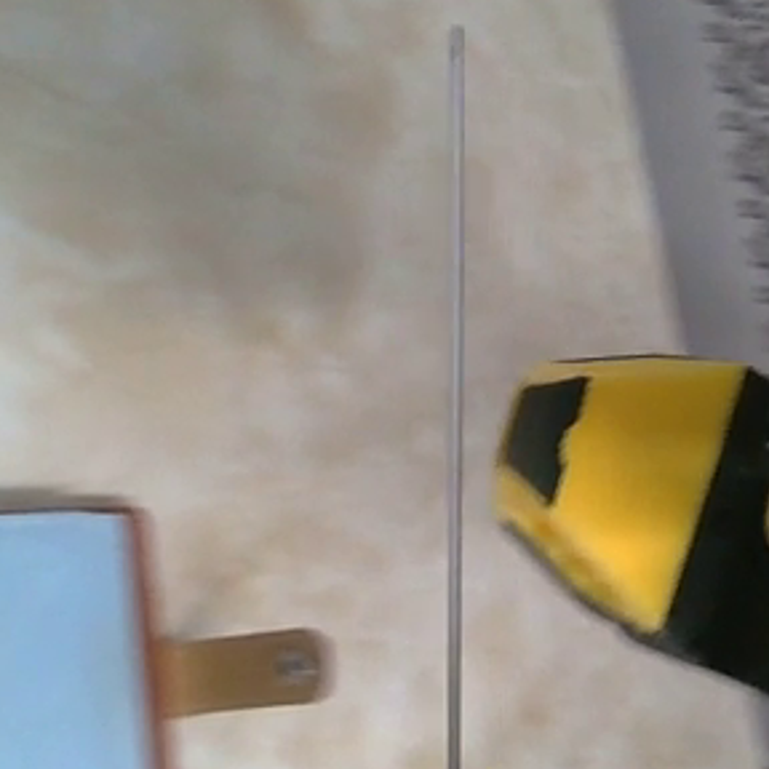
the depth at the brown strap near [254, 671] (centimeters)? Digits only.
30.1
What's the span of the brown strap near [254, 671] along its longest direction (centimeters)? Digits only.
5.0
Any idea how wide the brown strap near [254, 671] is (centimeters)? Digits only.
2.1
